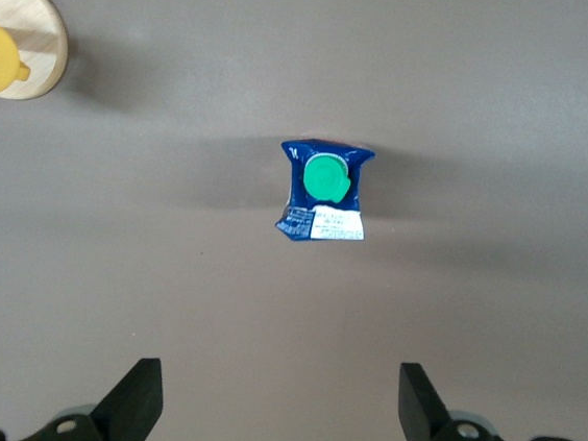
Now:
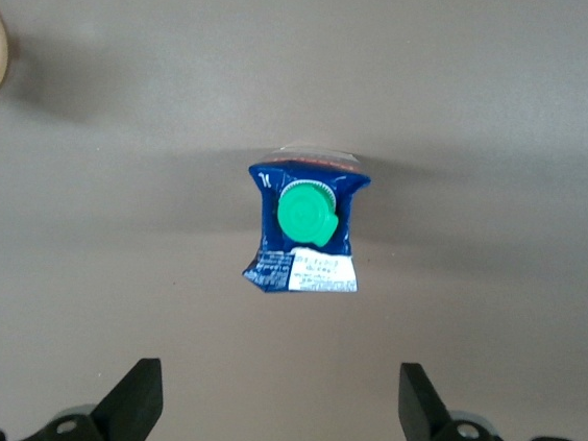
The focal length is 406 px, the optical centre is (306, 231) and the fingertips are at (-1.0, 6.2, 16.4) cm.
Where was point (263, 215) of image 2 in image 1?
[292, 180]
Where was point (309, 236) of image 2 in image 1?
[327, 195]
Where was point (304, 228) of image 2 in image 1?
[324, 189]
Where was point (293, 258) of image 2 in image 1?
[314, 214]
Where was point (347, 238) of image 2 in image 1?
[357, 198]
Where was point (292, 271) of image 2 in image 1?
[313, 224]
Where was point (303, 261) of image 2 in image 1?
[322, 216]
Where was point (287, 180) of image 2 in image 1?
[311, 153]
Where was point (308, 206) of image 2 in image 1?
[327, 172]
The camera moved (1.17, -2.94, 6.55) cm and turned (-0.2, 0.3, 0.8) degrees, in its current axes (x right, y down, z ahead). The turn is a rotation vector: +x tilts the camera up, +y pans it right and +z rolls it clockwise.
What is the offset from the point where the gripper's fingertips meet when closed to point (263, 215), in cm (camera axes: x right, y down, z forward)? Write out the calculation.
Same point in image 1: (292, 180)
Lens distortion: small
With the camera's turn undone = (292, 180) rotated by (0.2, -0.3, -0.8) degrees = (289, 179)
Shift in y = 179 - 215 = -36 px
Pixels from centre = 179 - 231 = -52 px
Depth = (focal length * move down - pixels from centre * move ahead) / shift = (406 * (-2.94) - (-52) * 6.55) / (-36) = (-1193.64 - (-340.6)) / (-36) = -853.04 / (-36) = 23.7 cm
Right of the camera = (x - centre x) * depth / focal length = (263 - 306) * 23.7 / 406 = -2.5 cm
Down from the camera = (y - centre y) * depth / focal length = (215 - 231) * 23.7 / 406 = -0.9 cm
From the fingertips = (right, down, depth) - fingertips = (-2.5, -0.9, 23.7) - (-1.0, 6.2, 16.4) = (-1.5, -7.1, 7.3) cm
Between the fingers? no
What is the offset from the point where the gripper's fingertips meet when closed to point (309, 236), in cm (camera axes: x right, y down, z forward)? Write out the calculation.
Same point in image 1: (327, 195)
Lens distortion: small
With the camera's turn undone = (327, 195) rotated by (0.2, -0.3, -0.8) degrees = (324, 193)
Shift in y = 193 - 236 = -43 px
Pixels from centre = 193 - 231 = -38 px
Depth = (focal length * move down - pixels from centre * move ahead) / shift = (406 * (-2.94) - (-38) * 6.55) / (-43) = (-1193.64 - (-248.9)) / (-43) = -944.74 / (-43) = 22.0 cm
Right of the camera = (x - centre x) * depth / focal length = (309 - 306) * 22.0 / 406 = 0.2 cm
Down from the camera = (y - centre y) * depth / focal length = (236 - 231) * 22.0 / 406 = 0.3 cm
From the fingertips = (right, down, depth) - fingertips = (0.2, 0.3, 22.0) - (-1.0, 6.2, 16.4) = (1.2, -5.9, 5.6) cm
Between the fingers? no
